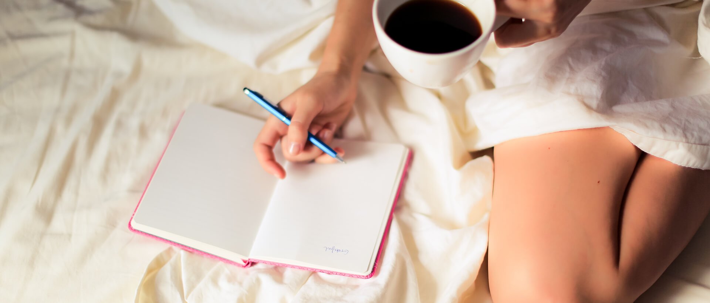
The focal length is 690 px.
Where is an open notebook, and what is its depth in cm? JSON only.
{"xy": [265, 204], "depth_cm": 75.5}
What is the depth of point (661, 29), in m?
0.717
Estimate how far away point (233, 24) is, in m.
0.861
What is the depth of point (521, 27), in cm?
58.9
